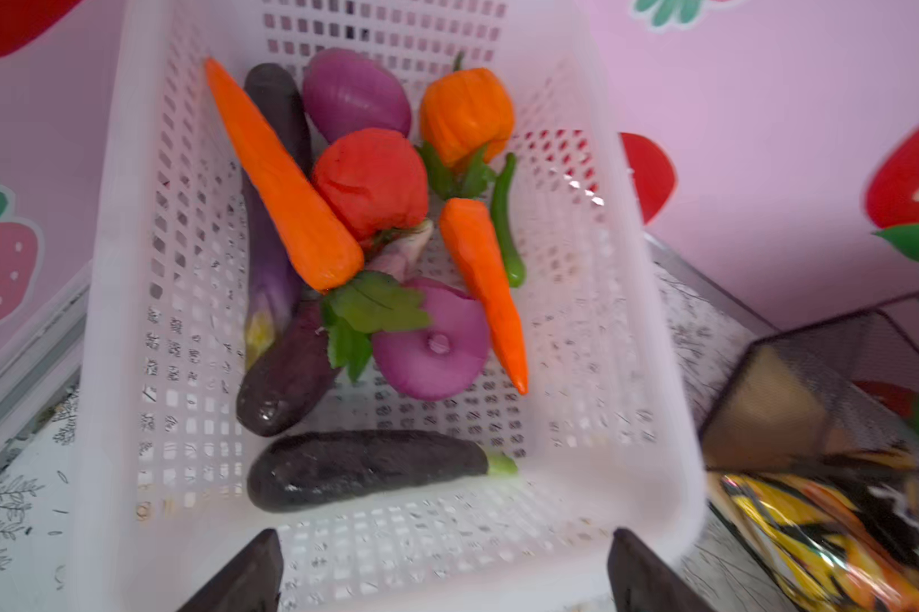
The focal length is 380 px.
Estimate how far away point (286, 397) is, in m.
0.202
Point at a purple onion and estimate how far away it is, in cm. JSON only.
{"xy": [431, 353], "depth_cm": 21.9}
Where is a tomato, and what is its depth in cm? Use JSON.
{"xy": [373, 179], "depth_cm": 22.2}
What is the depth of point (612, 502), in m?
0.206
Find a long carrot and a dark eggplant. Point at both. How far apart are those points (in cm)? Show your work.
Long carrot: at (284, 176), depth: about 21.1 cm
Dark eggplant: at (368, 467), depth: about 20.9 cm
Difference across the image: about 15.8 cm
Depth difference = 21.1 - 20.9 = 0.2 cm
Total distance = sqrt(difference across the image^2 + depth difference^2) = sqrt(15.8^2 + 0.2^2) = 15.8 cm
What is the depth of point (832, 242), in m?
0.319
